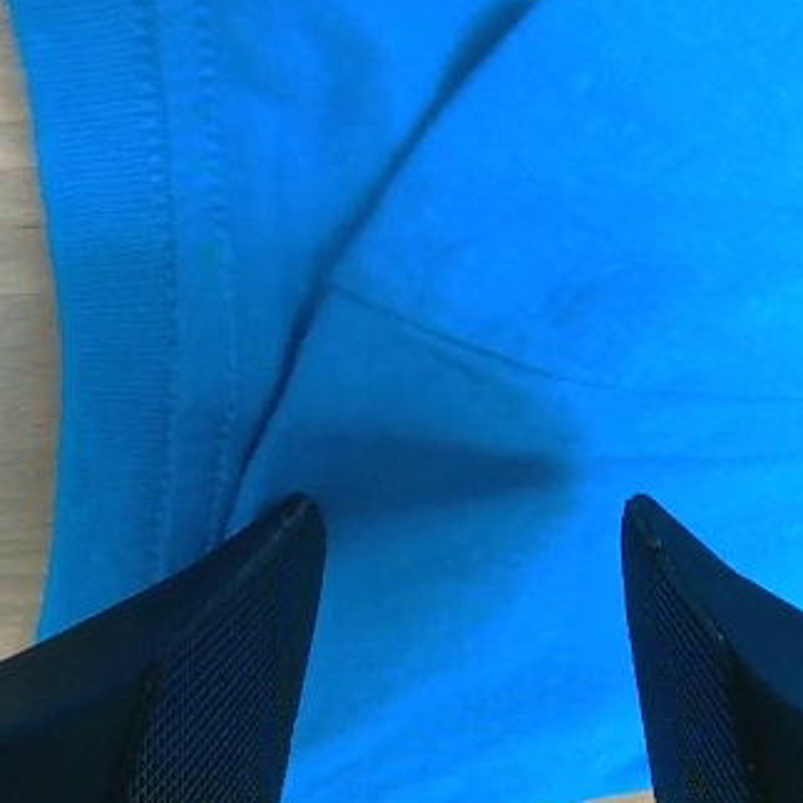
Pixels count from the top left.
If I wanted my jaws lined up with the cloth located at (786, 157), how far would I slide sideways?
Right by 2.0 in.
How far forward of the tool tip is the cloth, along the tool axis?
1.7 in.
